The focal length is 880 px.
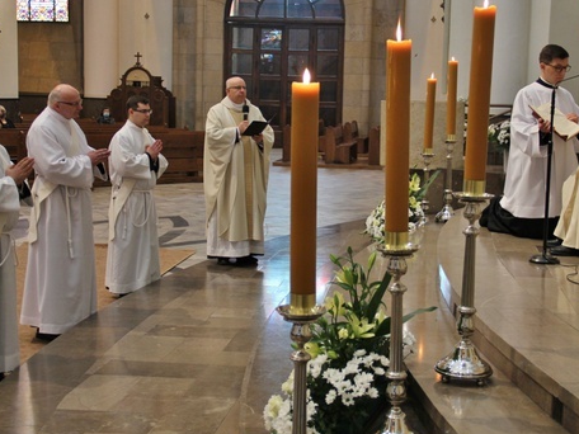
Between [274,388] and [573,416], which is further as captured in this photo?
[274,388]

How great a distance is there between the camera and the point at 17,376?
5105 millimetres

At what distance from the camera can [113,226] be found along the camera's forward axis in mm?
7331

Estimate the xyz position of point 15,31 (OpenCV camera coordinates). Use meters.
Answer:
(-6.04, -4.11, 19.61)

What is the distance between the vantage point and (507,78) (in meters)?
10.3

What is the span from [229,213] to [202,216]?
3.91 m

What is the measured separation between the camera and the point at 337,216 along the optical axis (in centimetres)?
1198

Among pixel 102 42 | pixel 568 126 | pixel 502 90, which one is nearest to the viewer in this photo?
pixel 568 126

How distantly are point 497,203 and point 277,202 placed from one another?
6.90 meters

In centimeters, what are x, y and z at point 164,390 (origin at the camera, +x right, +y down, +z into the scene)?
(-66, 92, 470)

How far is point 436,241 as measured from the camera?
23.0 feet

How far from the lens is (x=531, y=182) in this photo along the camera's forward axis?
21.3ft

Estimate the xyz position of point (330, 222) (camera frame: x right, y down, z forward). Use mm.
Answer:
(536, 74, 11412)

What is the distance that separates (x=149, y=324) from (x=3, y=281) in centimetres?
114

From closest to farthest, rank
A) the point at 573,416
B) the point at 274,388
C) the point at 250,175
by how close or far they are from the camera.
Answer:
the point at 573,416
the point at 274,388
the point at 250,175

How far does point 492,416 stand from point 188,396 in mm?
2050

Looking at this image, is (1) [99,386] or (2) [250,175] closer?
(1) [99,386]

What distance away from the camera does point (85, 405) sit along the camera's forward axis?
4.47 m

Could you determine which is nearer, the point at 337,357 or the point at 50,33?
the point at 337,357

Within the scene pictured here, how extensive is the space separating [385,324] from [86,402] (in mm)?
1886

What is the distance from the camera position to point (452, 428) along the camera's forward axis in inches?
113

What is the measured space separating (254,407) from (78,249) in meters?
2.69

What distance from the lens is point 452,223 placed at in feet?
23.7
